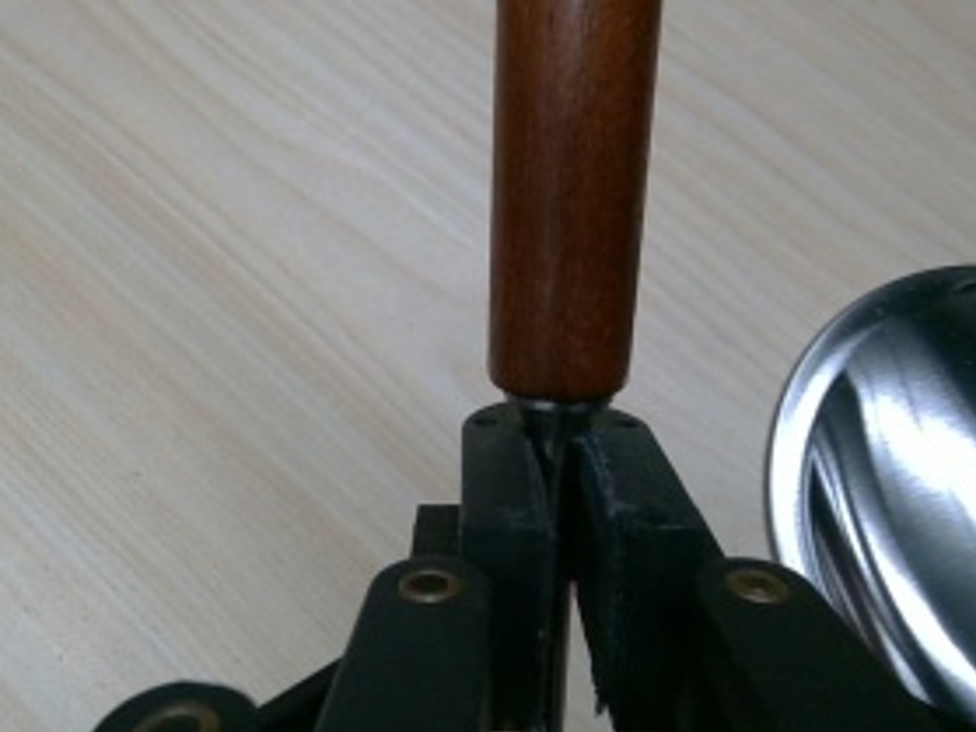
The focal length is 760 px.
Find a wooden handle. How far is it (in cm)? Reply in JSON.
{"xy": [578, 43], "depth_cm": 8.0}
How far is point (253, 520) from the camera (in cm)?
19.6
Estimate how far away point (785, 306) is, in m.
0.22
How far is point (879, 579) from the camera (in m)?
0.20
